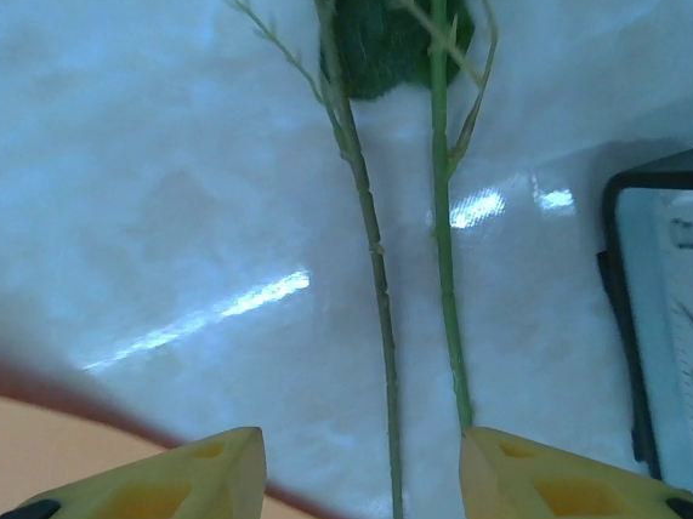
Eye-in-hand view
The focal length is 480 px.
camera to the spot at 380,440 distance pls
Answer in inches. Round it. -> Roughly 7 inches.
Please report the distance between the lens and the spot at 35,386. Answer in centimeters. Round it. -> 19 centimeters, roughly.
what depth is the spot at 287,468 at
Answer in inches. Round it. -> Depth: 8 inches.
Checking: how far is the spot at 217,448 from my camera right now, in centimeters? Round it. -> About 8 centimeters from the camera.
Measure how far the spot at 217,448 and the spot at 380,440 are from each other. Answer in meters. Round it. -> Approximately 0.12 meters.
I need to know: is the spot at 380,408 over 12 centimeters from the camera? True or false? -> True
